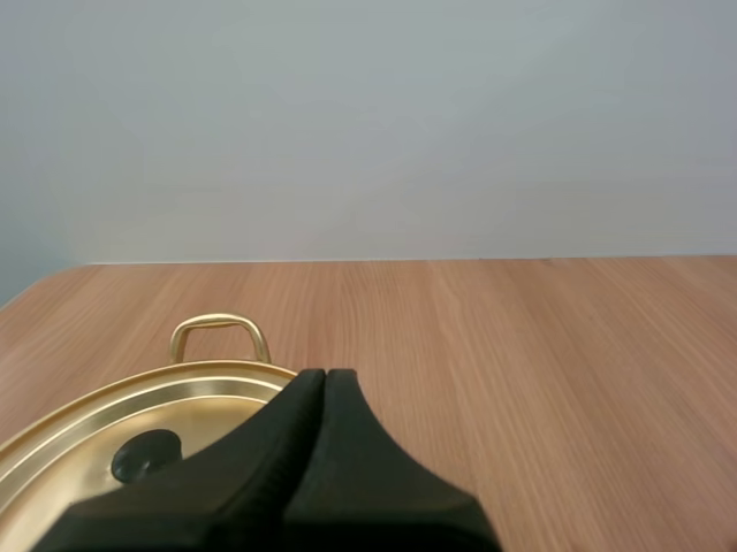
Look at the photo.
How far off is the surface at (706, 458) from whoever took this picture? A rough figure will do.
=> 27 cm
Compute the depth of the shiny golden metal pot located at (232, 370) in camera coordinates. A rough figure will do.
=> 24 cm
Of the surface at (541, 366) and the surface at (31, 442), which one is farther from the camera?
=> The surface at (541, 366)
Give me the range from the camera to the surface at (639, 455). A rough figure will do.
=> 27 cm
